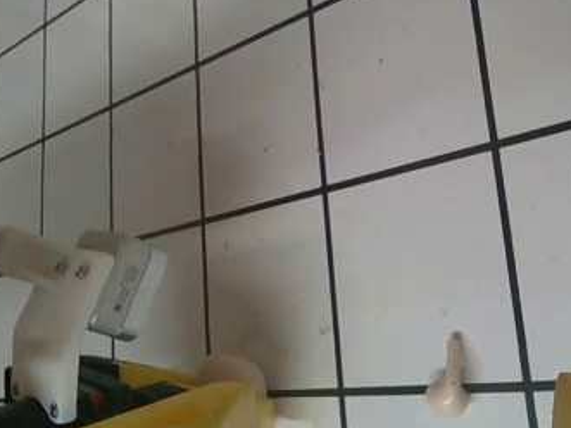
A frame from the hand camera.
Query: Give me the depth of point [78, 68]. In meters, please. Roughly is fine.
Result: 0.55
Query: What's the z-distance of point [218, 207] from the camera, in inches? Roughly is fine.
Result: 16
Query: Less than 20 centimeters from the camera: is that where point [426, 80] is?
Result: no
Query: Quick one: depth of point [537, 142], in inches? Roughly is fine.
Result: 11
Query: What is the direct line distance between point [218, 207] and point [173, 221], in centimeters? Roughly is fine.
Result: 4
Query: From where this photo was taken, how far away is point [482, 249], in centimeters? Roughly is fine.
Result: 28
